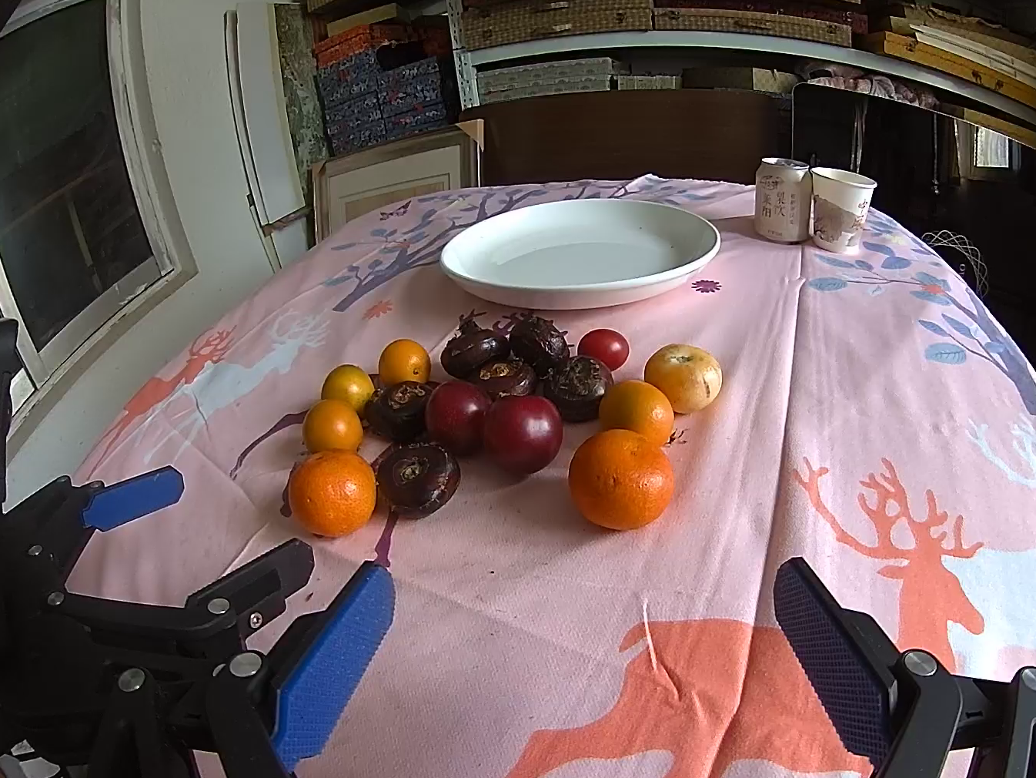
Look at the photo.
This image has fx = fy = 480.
With x increasing toward the image's left edge, which of the small red tomato located at <606, 346> or the paper cup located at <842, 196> has the larger x?
The small red tomato.
After spinning the image half a turn, is the paper cup on the right-hand side?
No.
If the gripper ignored the item closer to the image's top edge, which of the paper cup or the small red tomato located at <606, 346> would it pick?
The small red tomato.
Scanning upward from the bottom edge of the image, which of the small red tomato located at <606, 346> or the big orange located at <619, 477> do you hit last?
The small red tomato.
